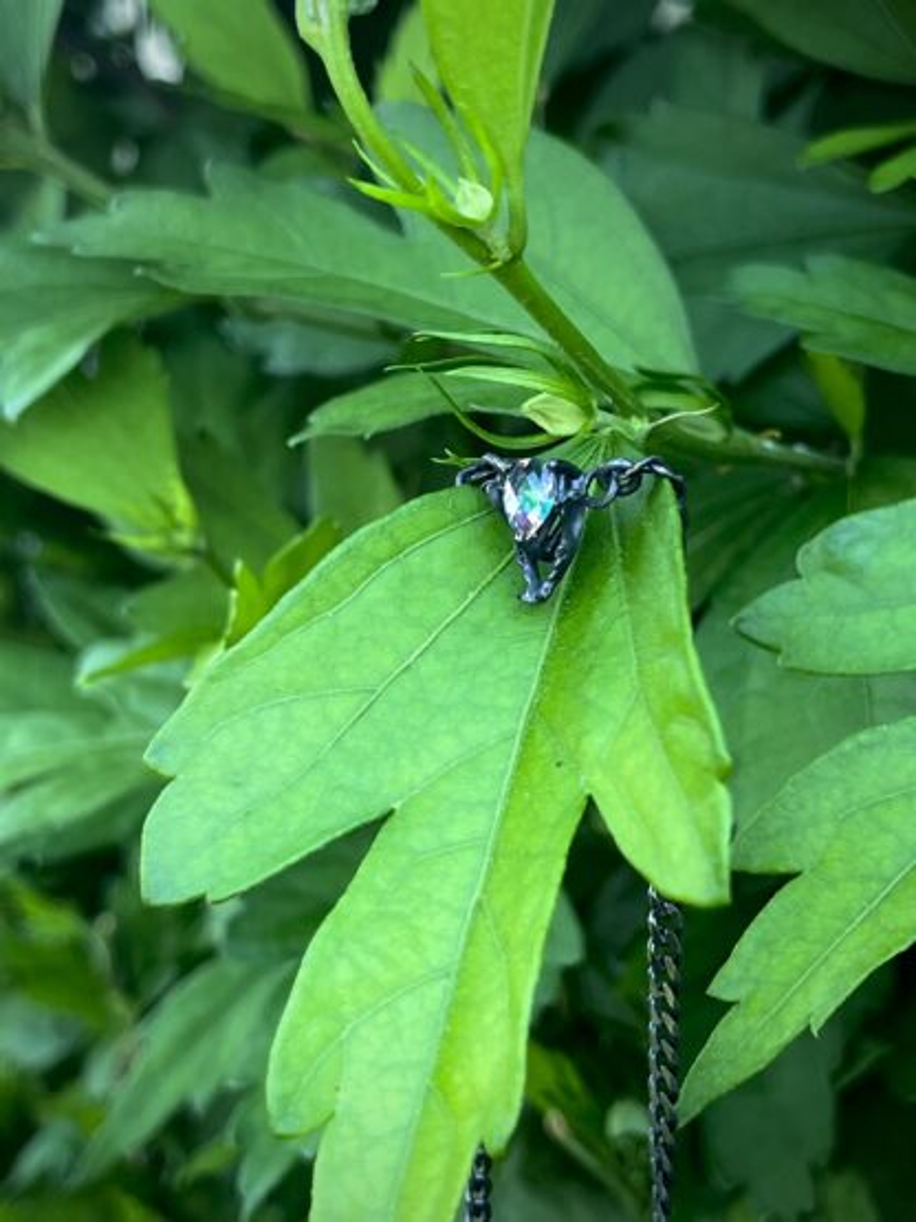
The distance of the faceted gemstone at (529, 498) from the large green leaf at (399, 267) is about 5 centimetres.
Looking at the large green leaf at (399, 267) and the faceted gemstone, the one further back is the large green leaf.
